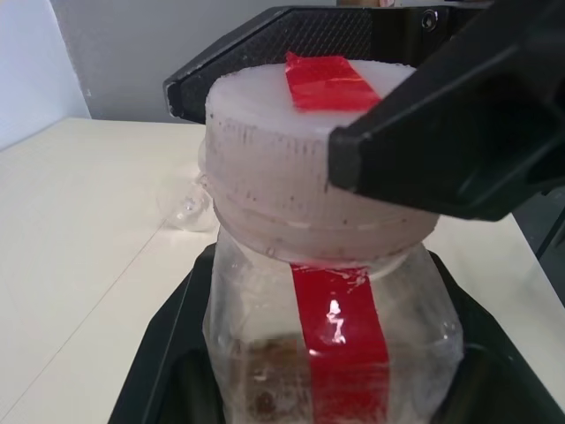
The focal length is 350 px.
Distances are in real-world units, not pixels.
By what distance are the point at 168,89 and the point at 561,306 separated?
368mm

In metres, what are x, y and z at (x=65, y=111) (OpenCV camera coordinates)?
(-0.478, -0.223, 0.753)

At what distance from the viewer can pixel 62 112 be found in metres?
0.746

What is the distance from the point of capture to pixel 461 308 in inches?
2.57

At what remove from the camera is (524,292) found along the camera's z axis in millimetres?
313

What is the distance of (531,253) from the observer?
0.349 m

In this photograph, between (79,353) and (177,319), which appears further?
(79,353)

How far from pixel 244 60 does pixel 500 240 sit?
1.255 ft

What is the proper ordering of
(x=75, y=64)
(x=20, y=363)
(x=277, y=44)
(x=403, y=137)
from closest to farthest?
1. (x=403, y=137)
2. (x=277, y=44)
3. (x=20, y=363)
4. (x=75, y=64)

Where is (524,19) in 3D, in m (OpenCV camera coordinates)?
(0.035, -0.028, 0.049)

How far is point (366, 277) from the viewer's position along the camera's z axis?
61 mm

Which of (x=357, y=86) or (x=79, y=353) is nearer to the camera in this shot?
(x=357, y=86)

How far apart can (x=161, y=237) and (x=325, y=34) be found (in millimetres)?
349

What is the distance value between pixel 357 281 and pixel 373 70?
44 mm

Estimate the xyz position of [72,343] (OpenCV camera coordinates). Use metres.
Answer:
(-0.175, 0.109, 0.284)

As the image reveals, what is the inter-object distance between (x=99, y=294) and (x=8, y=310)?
0.261 ft

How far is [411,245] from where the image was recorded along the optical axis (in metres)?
0.062

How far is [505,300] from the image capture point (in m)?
0.307

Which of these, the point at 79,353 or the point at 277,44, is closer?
the point at 277,44

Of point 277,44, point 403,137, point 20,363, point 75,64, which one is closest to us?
point 403,137

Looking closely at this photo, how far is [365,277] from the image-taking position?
0.061 meters

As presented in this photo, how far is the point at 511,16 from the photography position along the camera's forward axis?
0.052 meters

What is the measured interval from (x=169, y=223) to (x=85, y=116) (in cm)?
55.6
